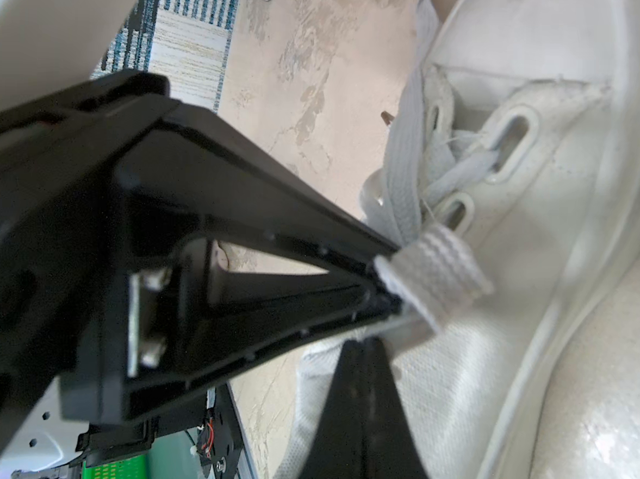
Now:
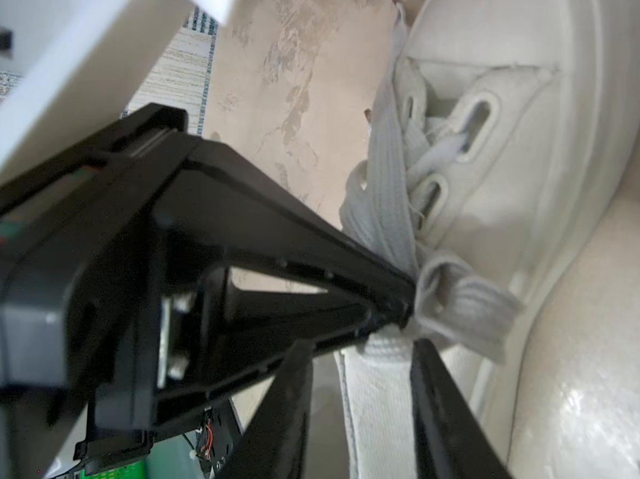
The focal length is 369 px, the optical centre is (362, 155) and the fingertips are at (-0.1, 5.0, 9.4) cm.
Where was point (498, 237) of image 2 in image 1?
[530, 264]
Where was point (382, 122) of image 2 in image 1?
[402, 125]
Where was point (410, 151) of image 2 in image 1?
[434, 165]
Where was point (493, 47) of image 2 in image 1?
[533, 58]
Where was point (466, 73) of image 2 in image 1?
[501, 85]
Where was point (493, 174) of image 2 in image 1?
[527, 197]
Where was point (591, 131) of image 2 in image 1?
out of view
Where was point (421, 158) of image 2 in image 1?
[445, 174]
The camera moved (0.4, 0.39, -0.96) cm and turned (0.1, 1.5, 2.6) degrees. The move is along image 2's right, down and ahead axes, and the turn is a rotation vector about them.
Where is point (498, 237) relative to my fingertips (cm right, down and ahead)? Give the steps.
Same point in image 1: (530, 264)
Lens distortion: small
With the camera's turn undone = (530, 264) rotated by (-0.1, -1.5, -2.6) degrees = (523, 256)
Shift in x = 523 − 498 = 25 px
Pixels from centre = 523 − 362 = 161 px
Depth = (focal length × move right − pixels from centre × move ahead) / shift = (369 × 0.4 − 161 × (-0.96)) / 25 = (147.6 − (-154.56)) / 25 = 302.16 / 25 = 12.1 cm
Right of the camera ≈ 4.5 cm
Down from the camera ≈ 2.5 cm
From the fingertips = (right, down, depth) − fingertips = (4.5, 2.5, 12.1) − (-0.1, 5.0, 9.4) = (4.6, -2.5, 2.7) cm
Would closing now pinch that exact spot? no
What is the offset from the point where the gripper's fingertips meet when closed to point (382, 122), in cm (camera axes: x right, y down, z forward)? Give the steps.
Same point in image 1: (402, 125)
Lens distortion: small
With the camera's turn undone = (402, 125) rotated by (-0.1, -1.5, -2.6) degrees = (391, 124)
Shift in x = 391 − 382 = 9 px, too small to triangulate
Estimated depth ≈ 15.4 cm
Right of the camera = (x − centre x) × depth / focal length = (382 − 362) × 15.4 / 369 = 0.8 cm
Down from the camera = (y − centre y) × depth / focal length = (122 − 155) × 15.4 / 369 = -1.4 cm
From the fingertips = (right, down, depth) − fingertips = (0.8, -1.4, 15.4) − (-0.1, 5.0, 9.4) = (0.9, -6.4, 6.0) cm
Would closing now pinch that exact spot? no
